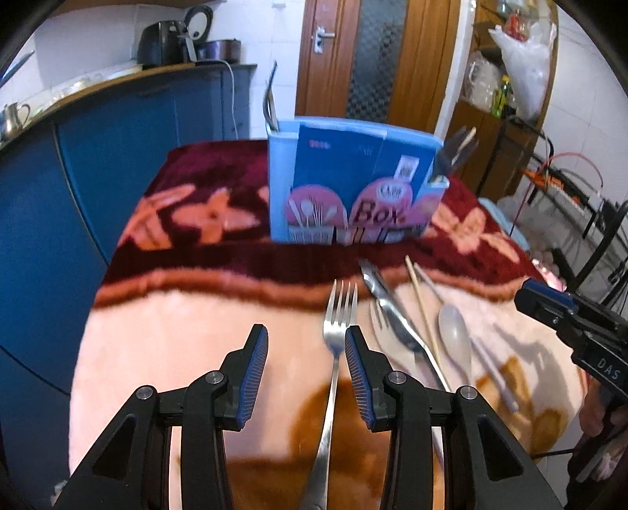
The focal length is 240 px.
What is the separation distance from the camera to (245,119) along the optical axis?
1232mm

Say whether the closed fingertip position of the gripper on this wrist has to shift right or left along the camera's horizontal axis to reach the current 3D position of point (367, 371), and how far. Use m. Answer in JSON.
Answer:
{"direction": "right", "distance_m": 0.022}

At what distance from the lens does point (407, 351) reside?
0.162 metres

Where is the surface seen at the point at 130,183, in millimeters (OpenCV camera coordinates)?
(-516, -247, 531)

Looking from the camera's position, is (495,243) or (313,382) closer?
(313,382)

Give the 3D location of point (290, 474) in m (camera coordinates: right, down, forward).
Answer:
(-0.011, 0.121, 0.104)

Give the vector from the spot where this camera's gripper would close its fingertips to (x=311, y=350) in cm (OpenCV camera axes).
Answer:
(0.2, 2.3, 3.3)

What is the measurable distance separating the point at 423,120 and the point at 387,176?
1408 mm

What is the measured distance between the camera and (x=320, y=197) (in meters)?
0.195

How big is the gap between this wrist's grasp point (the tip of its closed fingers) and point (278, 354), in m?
0.043

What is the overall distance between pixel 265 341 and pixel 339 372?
0.219 feet

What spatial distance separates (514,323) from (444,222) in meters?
0.190

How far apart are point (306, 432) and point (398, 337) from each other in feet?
0.318

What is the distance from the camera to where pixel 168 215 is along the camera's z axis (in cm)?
25.1

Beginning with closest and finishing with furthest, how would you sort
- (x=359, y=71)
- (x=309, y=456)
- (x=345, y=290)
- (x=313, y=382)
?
(x=309, y=456)
(x=313, y=382)
(x=345, y=290)
(x=359, y=71)

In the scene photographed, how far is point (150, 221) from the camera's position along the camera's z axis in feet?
0.804

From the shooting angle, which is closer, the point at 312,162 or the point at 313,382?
the point at 313,382

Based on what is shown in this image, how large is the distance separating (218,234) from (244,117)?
4.358 ft

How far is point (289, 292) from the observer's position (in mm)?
194

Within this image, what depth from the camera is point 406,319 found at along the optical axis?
17.7 cm

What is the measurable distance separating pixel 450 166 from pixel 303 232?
15.2 centimetres

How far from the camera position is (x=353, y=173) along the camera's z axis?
0.183 metres

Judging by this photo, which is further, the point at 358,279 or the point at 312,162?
the point at 358,279

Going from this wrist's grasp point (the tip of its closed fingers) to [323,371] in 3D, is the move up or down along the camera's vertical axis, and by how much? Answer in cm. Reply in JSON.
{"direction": "down", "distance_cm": 3.5}

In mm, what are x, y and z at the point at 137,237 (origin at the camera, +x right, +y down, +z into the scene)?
(-208, -38, 239)

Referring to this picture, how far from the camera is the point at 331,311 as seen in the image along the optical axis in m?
0.182

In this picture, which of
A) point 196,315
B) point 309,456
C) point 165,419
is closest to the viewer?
point 165,419
